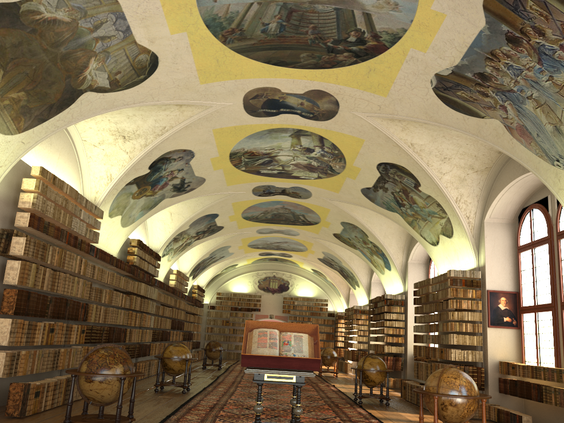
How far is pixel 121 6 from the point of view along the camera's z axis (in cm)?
844

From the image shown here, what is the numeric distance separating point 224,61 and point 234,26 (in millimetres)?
1225

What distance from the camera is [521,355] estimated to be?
1316 cm

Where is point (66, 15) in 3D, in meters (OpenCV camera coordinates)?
(-3.40, -3.08, 8.08)

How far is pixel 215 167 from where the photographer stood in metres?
16.9

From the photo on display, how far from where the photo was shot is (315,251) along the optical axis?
31.3 metres

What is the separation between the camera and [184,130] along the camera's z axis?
13547 millimetres

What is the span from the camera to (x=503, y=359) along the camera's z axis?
13.3 metres

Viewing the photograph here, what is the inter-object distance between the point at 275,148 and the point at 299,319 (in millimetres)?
24101

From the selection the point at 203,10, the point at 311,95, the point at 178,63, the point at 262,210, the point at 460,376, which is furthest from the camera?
the point at 262,210

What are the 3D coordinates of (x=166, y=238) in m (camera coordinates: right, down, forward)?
(-4.96, 1.16, 21.69)

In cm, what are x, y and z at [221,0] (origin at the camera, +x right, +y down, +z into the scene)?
(-105, -366, 892)

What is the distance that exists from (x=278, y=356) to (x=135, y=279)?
12133mm

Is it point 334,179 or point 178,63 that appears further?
point 334,179

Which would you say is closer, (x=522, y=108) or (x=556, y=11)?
(x=556, y=11)

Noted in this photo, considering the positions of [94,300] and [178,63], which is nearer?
[178,63]

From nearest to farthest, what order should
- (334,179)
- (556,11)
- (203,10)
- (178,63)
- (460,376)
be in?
(556,11) < (460,376) < (203,10) < (178,63) < (334,179)

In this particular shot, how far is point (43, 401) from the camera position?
9859mm

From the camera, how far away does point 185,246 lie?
976 inches

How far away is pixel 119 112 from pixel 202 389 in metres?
8.64

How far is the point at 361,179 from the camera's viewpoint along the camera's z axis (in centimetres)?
1695

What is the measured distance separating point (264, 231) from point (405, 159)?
49.0 ft

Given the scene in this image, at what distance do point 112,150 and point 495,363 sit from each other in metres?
11.6
